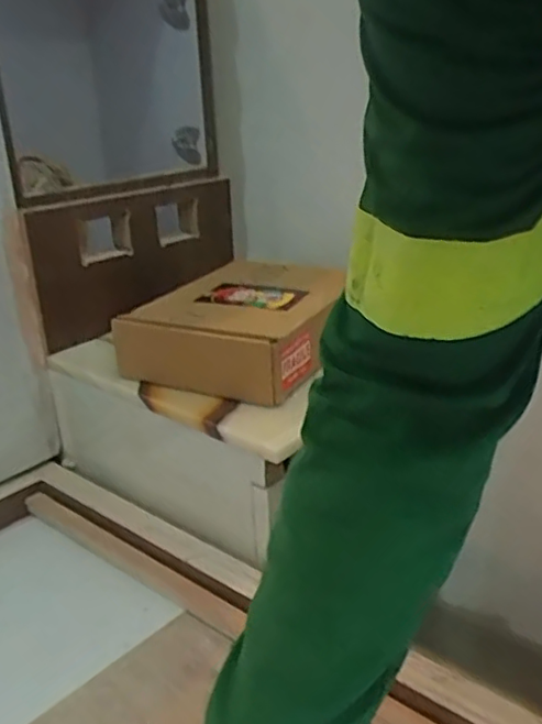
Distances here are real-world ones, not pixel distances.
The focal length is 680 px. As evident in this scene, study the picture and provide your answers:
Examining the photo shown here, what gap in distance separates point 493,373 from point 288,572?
0.477ft

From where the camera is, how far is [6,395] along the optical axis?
0.83m

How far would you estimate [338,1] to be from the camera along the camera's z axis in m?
0.89

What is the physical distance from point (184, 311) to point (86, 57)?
20.58 inches

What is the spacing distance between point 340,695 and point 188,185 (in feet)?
2.56

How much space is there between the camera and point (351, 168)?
103.7cm

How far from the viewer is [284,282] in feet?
2.81

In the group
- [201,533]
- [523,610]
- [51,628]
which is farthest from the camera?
[523,610]

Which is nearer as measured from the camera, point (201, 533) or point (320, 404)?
point (320, 404)

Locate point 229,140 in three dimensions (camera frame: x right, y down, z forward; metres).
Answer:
(-0.059, -0.315, 0.977)

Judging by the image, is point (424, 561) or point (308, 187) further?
point (308, 187)

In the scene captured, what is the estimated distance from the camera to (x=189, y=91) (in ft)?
3.58

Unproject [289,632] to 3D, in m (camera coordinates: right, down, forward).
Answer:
(0.009, 0.136, 0.336)

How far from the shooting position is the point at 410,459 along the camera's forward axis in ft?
1.09

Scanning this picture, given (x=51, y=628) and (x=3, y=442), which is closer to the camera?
(x=51, y=628)

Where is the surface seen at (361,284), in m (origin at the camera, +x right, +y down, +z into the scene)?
(0.044, -0.038, 0.330)

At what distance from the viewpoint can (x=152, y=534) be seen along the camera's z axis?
2.473 ft

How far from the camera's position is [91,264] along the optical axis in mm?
873

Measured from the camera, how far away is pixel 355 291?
33.3 cm

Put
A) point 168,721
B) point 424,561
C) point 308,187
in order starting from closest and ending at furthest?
1. point 424,561
2. point 168,721
3. point 308,187

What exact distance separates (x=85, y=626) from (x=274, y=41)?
761 mm

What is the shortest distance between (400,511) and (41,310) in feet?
2.05

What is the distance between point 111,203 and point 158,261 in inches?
4.52
